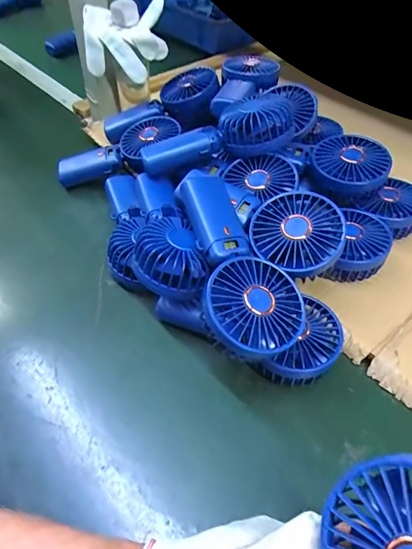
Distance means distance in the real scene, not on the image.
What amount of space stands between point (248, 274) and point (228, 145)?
18.5cm

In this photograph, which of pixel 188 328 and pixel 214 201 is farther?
pixel 188 328

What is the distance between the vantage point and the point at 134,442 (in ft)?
1.114

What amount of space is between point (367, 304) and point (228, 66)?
407 mm

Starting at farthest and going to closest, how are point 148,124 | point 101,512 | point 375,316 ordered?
1. point 148,124
2. point 375,316
3. point 101,512

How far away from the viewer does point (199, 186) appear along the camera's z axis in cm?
38.7

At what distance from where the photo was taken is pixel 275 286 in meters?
0.346

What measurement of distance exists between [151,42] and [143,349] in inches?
16.22

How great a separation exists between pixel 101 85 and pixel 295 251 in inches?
17.02

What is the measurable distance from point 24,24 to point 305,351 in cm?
129.3

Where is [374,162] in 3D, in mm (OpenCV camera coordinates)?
(188, -125, 446)

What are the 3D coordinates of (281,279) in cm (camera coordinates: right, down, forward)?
(6.7, 0.5, 34.8)

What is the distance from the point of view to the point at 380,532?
187mm

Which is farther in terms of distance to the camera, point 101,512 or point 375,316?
point 375,316

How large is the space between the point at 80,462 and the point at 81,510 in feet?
0.116

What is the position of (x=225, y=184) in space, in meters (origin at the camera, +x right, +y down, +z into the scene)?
(0.020, -0.092, 0.406)

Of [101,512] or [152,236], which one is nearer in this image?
[101,512]

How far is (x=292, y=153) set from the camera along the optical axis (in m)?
0.478

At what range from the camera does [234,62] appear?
59.9cm

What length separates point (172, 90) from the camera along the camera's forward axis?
575 millimetres

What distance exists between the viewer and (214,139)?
453mm

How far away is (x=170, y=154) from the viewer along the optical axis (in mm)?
449

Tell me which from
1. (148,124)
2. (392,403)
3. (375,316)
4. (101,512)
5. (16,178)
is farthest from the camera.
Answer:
(16,178)
